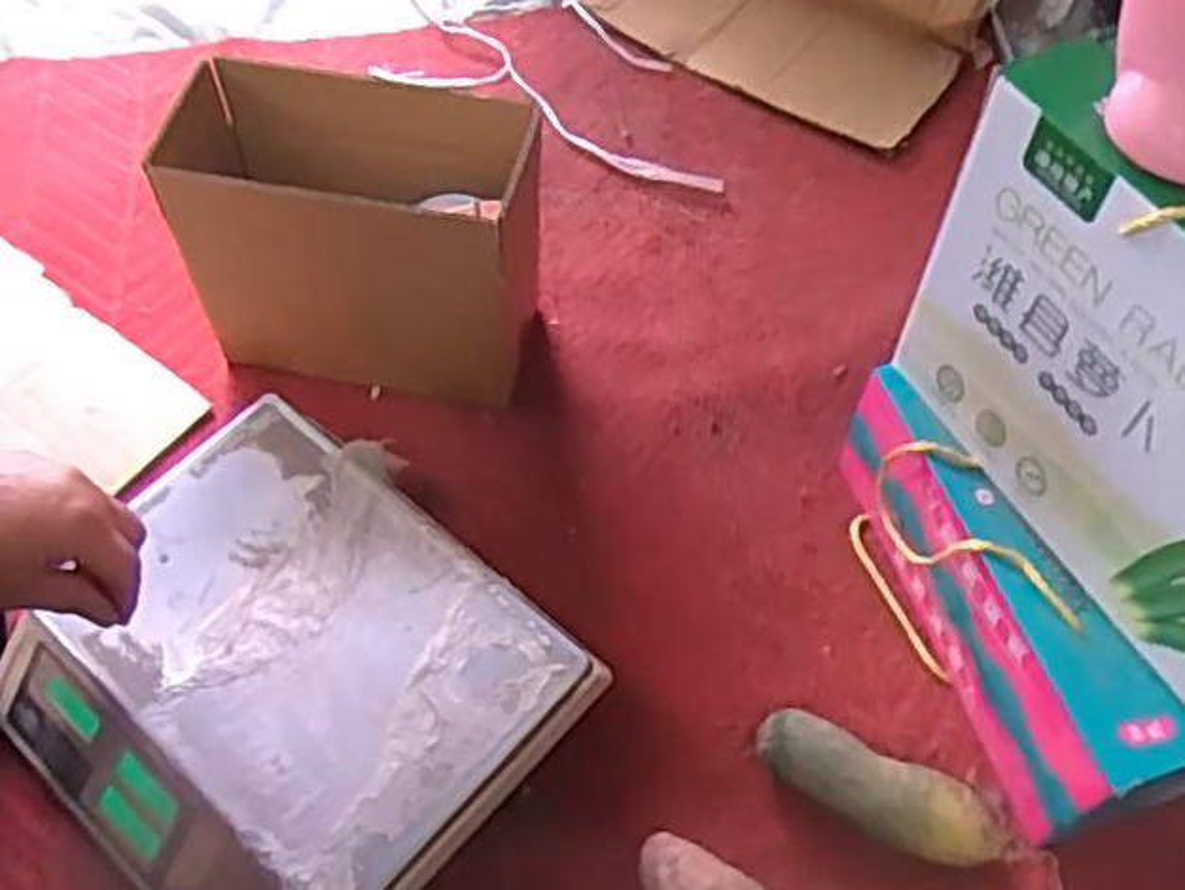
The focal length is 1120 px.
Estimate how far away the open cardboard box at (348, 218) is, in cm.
94.3
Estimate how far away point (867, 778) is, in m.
0.755
